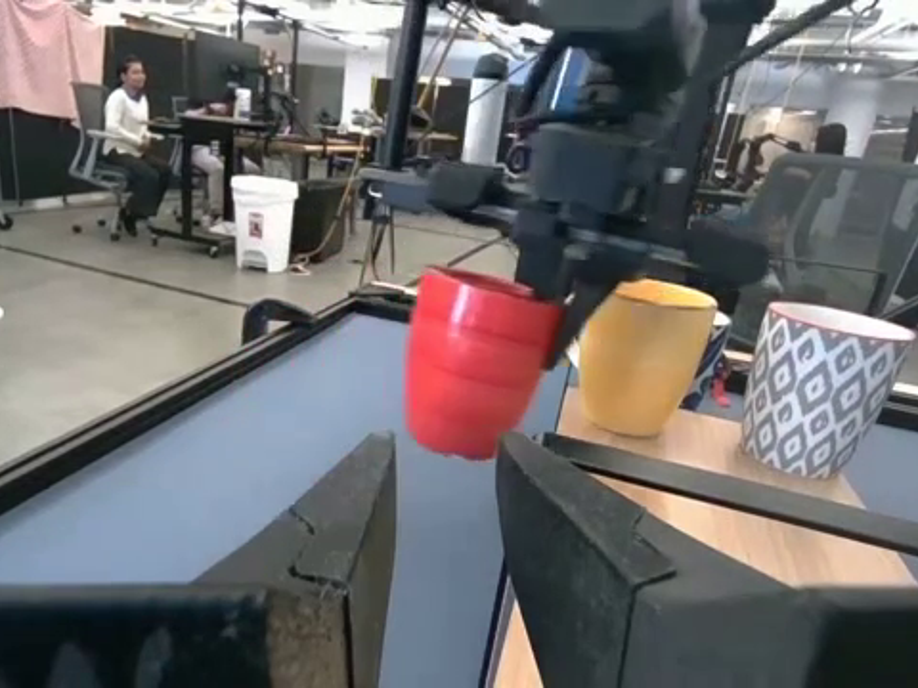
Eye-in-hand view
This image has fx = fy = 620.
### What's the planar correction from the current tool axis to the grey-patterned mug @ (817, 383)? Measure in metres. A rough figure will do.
right 0.26, then down 0.10

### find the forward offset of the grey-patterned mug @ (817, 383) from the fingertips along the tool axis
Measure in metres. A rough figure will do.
0.27

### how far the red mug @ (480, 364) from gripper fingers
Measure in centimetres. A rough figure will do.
25

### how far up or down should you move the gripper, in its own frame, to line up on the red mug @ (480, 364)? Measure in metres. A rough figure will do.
down 0.07

